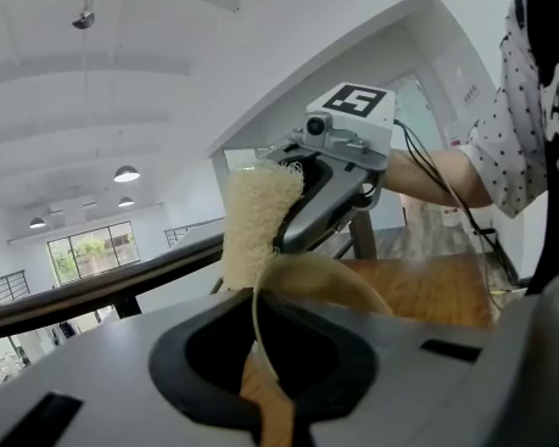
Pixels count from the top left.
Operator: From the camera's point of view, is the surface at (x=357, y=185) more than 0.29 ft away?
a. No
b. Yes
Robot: b
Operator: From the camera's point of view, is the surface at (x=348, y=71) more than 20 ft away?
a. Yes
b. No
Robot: b
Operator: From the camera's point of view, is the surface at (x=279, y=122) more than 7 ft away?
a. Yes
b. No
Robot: a
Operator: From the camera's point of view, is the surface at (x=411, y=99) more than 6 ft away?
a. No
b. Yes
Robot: b
